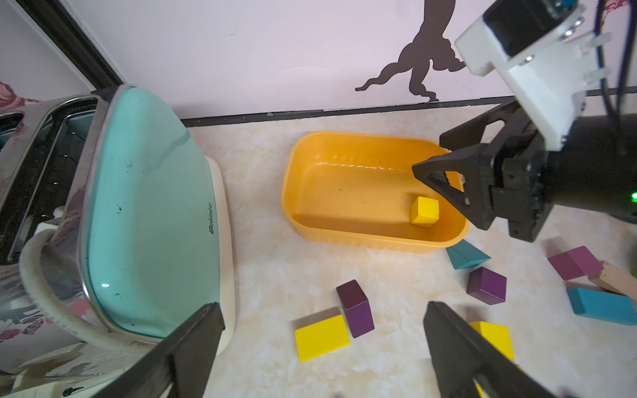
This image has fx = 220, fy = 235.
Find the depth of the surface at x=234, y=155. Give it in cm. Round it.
42 cm
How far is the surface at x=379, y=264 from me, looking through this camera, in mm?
313 mm
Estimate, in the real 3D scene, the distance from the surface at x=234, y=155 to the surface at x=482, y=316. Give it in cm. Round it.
44 cm
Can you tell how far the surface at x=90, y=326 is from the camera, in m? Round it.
0.12 m
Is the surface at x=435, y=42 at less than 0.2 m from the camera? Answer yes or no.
No
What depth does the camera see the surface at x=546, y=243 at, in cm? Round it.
33 cm
